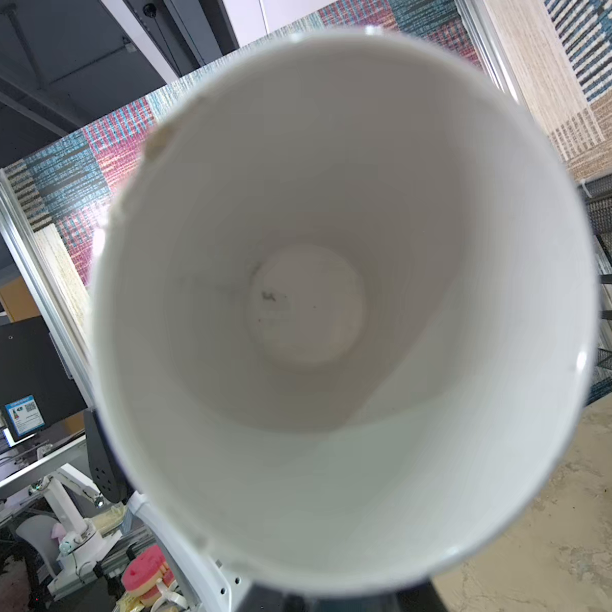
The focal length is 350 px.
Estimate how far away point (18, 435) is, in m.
0.719
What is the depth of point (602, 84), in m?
0.550
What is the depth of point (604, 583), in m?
0.061
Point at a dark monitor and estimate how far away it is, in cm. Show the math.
Pixel: (30, 383)
Edge pixels: (3, 325), (51, 424)
Apparent size = sqrt((51 - 3)^2 + (424 - 325)^2) = 110 px
Real size ≈ 22.2 cm
Distance = focal length * real size / apparent size = 350 * 22.2 / 110 = 70.6 cm
